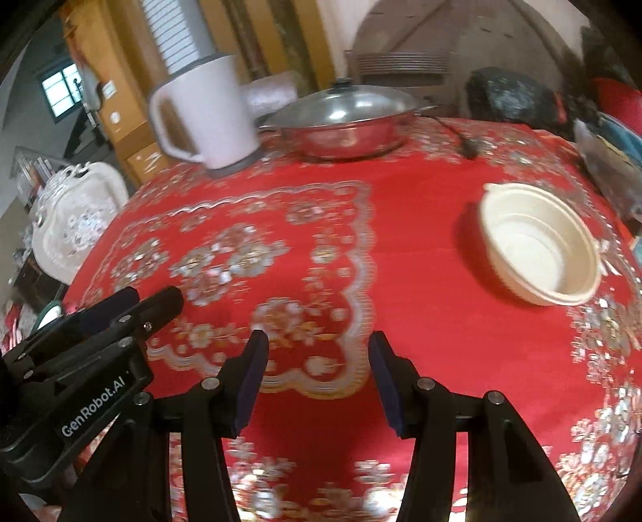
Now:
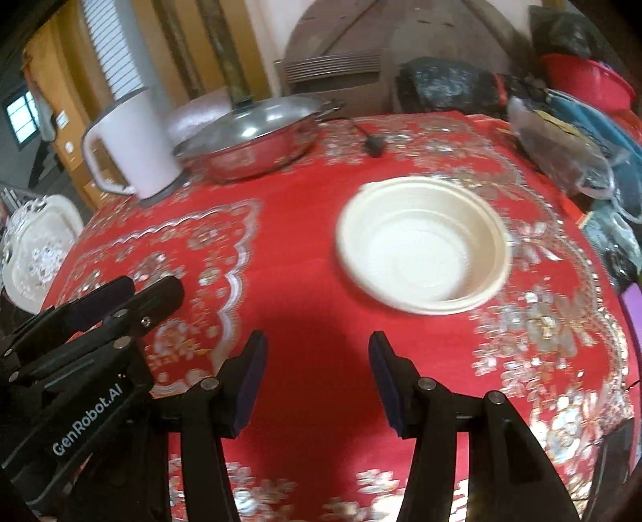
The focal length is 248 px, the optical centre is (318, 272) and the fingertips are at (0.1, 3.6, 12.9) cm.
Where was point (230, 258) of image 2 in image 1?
[348, 237]
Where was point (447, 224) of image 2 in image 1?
[545, 231]
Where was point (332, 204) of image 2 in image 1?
[443, 198]
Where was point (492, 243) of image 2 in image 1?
[585, 252]
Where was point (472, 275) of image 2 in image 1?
[567, 278]
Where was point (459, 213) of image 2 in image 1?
[557, 223]
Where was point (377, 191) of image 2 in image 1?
[500, 193]
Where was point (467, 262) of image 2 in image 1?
[561, 266]
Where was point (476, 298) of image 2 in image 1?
[582, 295]
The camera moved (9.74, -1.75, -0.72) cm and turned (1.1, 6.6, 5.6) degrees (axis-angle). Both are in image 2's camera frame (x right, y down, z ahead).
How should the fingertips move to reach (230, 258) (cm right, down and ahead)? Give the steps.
In image 1: (348, 237)
Lens distortion: small
With the camera's turn undone = (348, 237) rotated by (-1.1, -6.6, -5.6) degrees = (316, 241)
Parallax in x = 316 - 230 = 86 px
Pixels from centre = 316 - 318 = -2 px
Depth = (focal length · move right - pixels from centre · move ahead) / parallax = (248 · 9.74 - (-2) · (-0.72)) / 86 = (2415.52 - 1.44) / 86 = 2414.08 / 86 = 28.1 cm
Right of the camera ≈ -10.3 cm
Down from the camera ≈ -1.7 cm
From the fingertips = (right, down, depth) - fingertips = (-10.3, -1.7, 28.1) - (0.1, 3.6, 12.9) = (-10.4, -5.3, 15.2) cm
Is that point where the fingertips would close? no
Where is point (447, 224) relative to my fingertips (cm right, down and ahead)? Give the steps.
In image 1: (545, 231)
Lens distortion: too large to triangulate
Depth ≈ 22.2 cm
Right of the camera ≈ 13.1 cm
Down from the camera ≈ -4.9 cm
From the fingertips = (right, down, depth) - fingertips = (13.1, -4.9, 22.2) - (0.1, 3.6, 12.9) = (13.0, -8.5, 9.3) cm
Is that point where the fingertips would close? no
